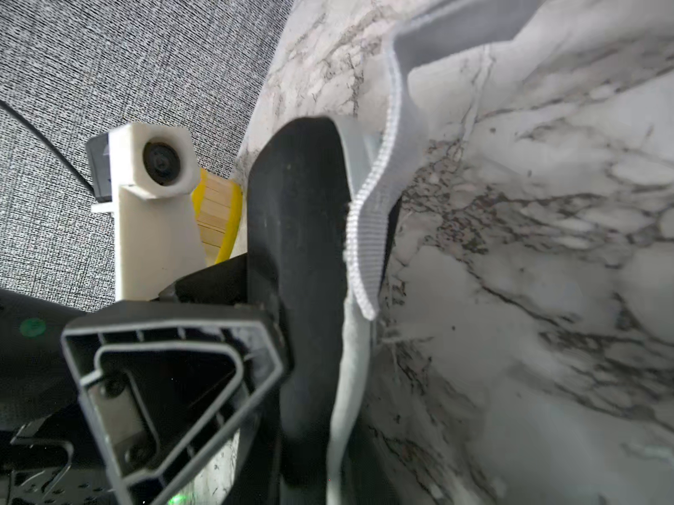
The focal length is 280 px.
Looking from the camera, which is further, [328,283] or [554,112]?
[554,112]

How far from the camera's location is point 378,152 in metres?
0.07

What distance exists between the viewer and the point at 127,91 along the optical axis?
0.41 metres

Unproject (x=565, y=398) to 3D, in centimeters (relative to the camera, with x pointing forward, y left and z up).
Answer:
(8.5, -6.2, -3.7)

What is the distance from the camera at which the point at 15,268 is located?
1.401 feet

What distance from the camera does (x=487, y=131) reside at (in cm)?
11.5

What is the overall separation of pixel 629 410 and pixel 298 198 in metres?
0.09

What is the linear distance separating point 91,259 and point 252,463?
1.947 ft

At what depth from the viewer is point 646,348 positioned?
75 millimetres

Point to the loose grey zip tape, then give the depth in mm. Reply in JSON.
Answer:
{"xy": [373, 219], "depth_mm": 63}

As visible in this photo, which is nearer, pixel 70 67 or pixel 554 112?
pixel 554 112

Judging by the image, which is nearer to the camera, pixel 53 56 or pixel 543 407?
pixel 543 407

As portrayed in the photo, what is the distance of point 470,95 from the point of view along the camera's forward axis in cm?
12.4

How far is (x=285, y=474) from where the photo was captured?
0.07 metres

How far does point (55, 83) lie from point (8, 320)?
46.5 centimetres

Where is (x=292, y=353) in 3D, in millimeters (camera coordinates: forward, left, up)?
(70, 11, -23)

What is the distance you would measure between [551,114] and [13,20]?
0.60m

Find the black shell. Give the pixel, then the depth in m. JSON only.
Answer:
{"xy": [297, 219], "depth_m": 0.066}

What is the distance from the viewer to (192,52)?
16.93 inches
